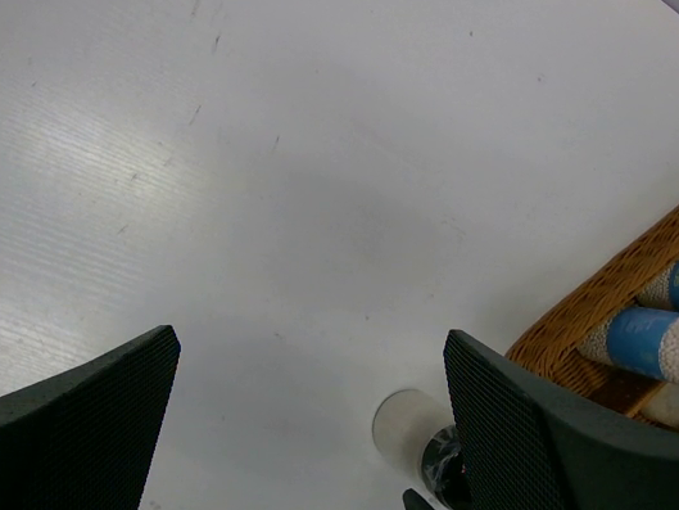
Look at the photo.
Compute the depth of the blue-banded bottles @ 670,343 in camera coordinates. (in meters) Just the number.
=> 0.393
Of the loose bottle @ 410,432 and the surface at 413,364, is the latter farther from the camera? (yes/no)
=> yes
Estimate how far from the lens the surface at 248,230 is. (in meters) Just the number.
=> 0.391
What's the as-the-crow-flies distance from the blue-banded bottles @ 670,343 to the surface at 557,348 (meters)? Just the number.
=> 0.083
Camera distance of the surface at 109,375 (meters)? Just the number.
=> 0.103
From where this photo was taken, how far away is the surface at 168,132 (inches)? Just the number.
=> 14.6
